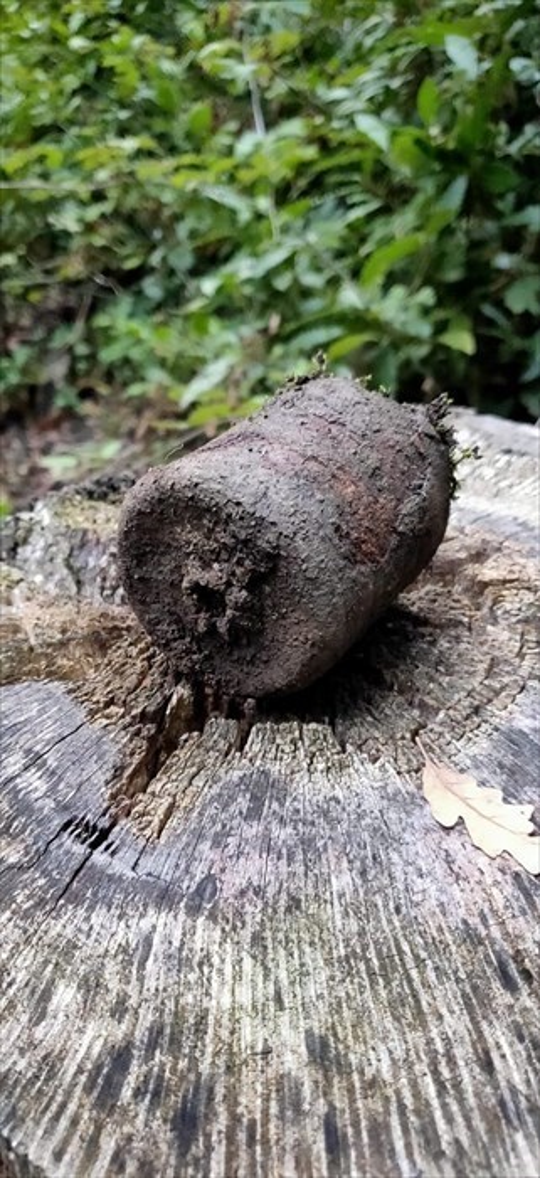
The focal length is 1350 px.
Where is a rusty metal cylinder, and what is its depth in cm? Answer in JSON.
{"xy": [285, 534], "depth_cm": 39.4}
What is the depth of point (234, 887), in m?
0.353
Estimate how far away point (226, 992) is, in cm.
32.9
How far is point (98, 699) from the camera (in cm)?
42.4
